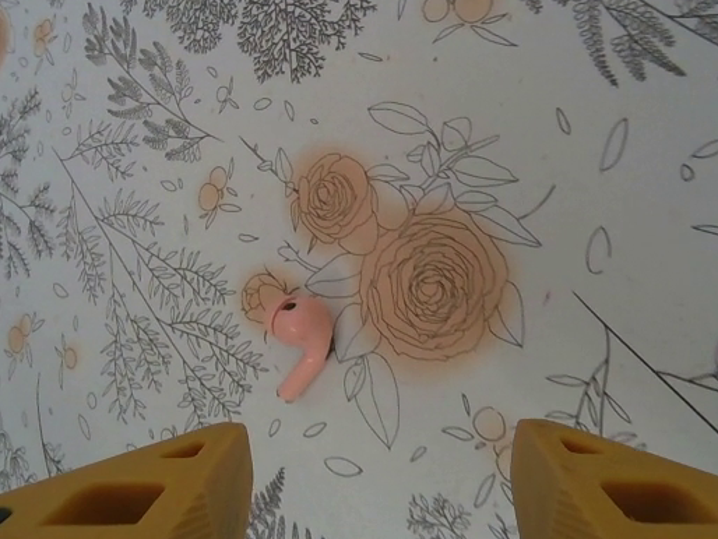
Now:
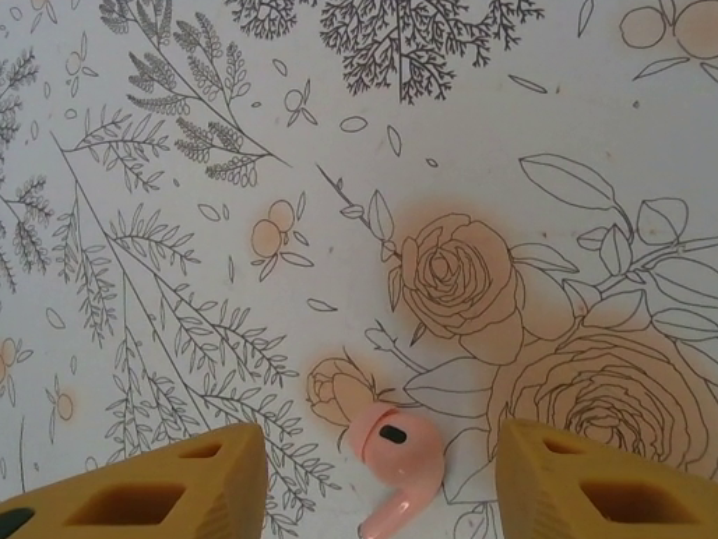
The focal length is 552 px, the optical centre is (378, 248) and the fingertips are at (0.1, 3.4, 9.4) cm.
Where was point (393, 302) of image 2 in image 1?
[294, 225]
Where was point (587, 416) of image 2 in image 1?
[421, 278]
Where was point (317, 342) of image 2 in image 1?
[247, 265]
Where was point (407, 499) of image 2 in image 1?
[310, 357]
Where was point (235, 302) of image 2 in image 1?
[189, 248]
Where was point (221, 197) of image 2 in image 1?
[176, 173]
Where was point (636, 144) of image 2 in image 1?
[437, 85]
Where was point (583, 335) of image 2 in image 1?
[415, 222]
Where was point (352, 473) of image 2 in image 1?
[275, 356]
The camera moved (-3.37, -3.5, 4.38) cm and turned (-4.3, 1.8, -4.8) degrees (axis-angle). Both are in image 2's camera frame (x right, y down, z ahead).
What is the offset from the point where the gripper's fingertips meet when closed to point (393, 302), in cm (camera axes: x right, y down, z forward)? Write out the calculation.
Match in image 1: (294, 225)
Lens distortion: small
Corrected for the turn = (294, 225) rotated by (4.3, -1.8, 4.8) degrees = (280, 175)
Disparity in y = 175 − 302 = -127 px
Pixels from centre = 175 − 248 = -73 px
Depth = (focal length × move down − pixels from centre × move ahead) / disparity = (552 × (-3.5) − (-73) × 4.38) / (-127) = (-1932 − (-319.74)) / (-127) = -1612.26 / (-127) = 12.7 cm
Right of the camera = (x − centre x) × depth / focal length = (393 − 378) × 12.7 / 552 = 0.3 cm
Down from the camera = (y − centre y) × depth / focal length = (302 − 248) × 12.7 / 552 = 1.2 cm
From the fingertips = (right, down, depth) − fingertips = (0.3, 1.2, 12.7) − (0.1, 3.4, 9.4) = (0.2, -2.2, 3.3) cm
If I closed now, would that point be between the fingertips? no
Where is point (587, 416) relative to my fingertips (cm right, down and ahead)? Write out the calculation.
Match in image 1: (421, 278)
Lens distortion: small
Corrected for the turn = (421, 278) rotated by (4.3, -1.8, 4.8) degrees = (403, 239)
Disparity in x = 403 − 587 = -184 px
Pixels from centre = 403 − 378 = 25 px
Depth = (focal length × move right − pixels from centre × move ahead) / disparity = (552 × (-3.37) − 25 × 4.38) / (-184) = (-1860.24 − 109.5) / (-184) = -1969.74 / (-184) = 10.7 cm
Right of the camera = (x − centre x) × depth / focal length = (587 − 378) × 10.7 / 552 = 4.1 cm
Down from the camera = (y − centre y) × depth / focal length = (416 − 248) × 10.7 / 552 = 3.3 cm
From the fingertips = (right, down, depth) − fingertips = (4.1, 3.3, 10.7) − (0.1, 3.4, 9.4) = (4.0, -0.1, 1.3) cm
If I closed now, would that point be between the fingertips? maybe
